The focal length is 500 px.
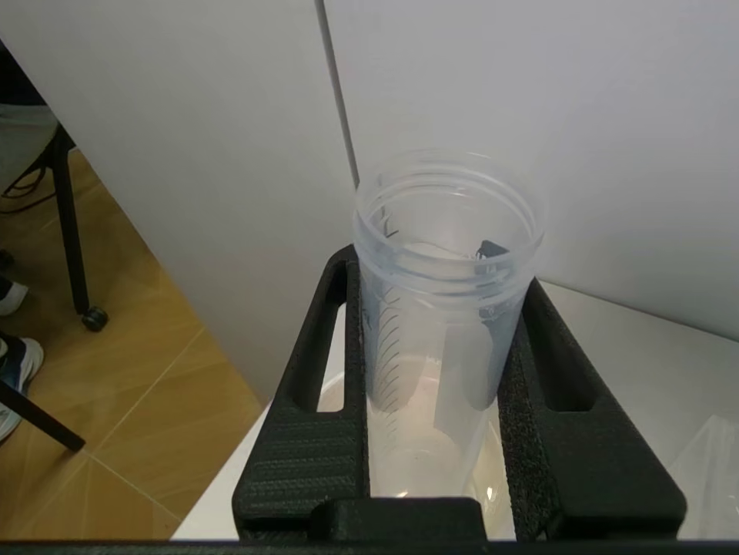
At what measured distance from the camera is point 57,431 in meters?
1.123

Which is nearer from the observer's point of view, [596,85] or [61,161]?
[596,85]

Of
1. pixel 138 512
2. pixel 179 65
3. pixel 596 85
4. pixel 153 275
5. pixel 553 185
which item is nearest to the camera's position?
pixel 596 85

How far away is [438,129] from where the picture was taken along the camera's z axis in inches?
11.35

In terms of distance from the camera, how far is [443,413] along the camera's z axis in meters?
0.110

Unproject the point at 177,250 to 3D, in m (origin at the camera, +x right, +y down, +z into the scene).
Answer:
(-0.268, -0.038, 0.700)

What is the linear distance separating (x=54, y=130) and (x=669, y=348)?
1325mm

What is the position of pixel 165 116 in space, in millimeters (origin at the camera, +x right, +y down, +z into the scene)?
(-182, -144, 444)

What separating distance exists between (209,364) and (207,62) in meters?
1.063

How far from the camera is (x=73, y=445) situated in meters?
1.179

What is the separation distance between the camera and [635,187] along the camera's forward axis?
248mm

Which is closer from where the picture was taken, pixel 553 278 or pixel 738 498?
pixel 738 498

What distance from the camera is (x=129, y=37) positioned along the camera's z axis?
0.381 meters

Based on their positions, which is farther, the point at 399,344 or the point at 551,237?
the point at 551,237

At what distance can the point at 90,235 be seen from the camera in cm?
173.5

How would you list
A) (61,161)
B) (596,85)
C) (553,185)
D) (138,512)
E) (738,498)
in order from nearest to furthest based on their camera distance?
(738,498) → (596,85) → (553,185) → (138,512) → (61,161)

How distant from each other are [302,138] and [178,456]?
1.013 m

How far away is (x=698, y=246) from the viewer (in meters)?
0.254

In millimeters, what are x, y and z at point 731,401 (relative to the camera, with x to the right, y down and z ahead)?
(193, 66, 258)

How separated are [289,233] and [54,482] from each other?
42.26 inches

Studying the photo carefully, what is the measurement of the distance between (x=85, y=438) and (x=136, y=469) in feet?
0.608

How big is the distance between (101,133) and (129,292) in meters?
1.092

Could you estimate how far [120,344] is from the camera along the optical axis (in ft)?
4.591
